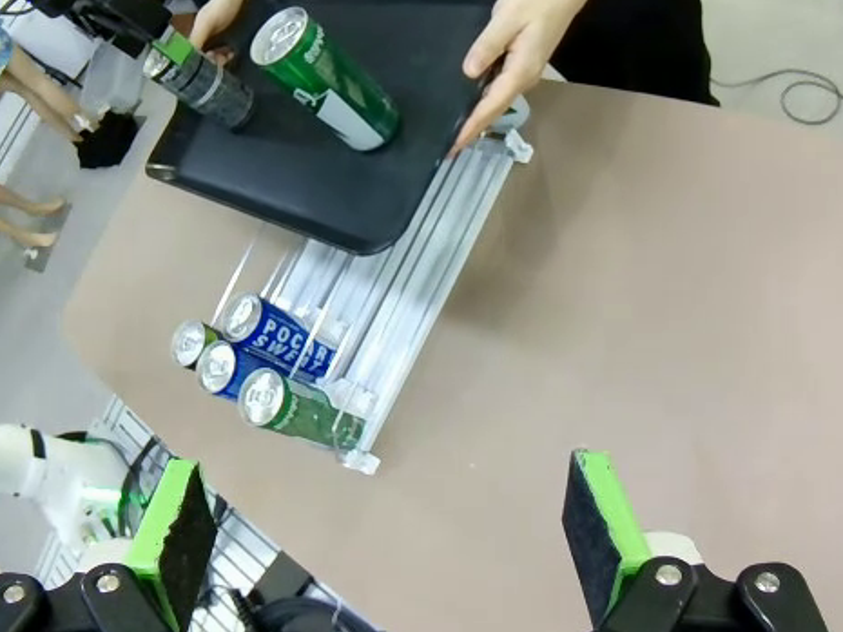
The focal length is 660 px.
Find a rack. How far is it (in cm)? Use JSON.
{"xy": [374, 305], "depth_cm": 71.1}
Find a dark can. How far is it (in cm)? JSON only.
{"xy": [252, 323], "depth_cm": 60.3}
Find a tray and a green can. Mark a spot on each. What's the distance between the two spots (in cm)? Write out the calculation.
Tray: at (406, 19), depth ≈ 60.9 cm
Green can: at (294, 47), depth ≈ 46.7 cm
Difference in the image plane ≈ 11.4 cm
Depth difference = 60.9 − 46.7 = 14.2 cm
Total distance = √(difference in the image plane² + depth difference²) = √(11.4² + 14.2²) = 18.2 cm
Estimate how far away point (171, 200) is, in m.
1.017
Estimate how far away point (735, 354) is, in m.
0.504
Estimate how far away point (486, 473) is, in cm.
57.7
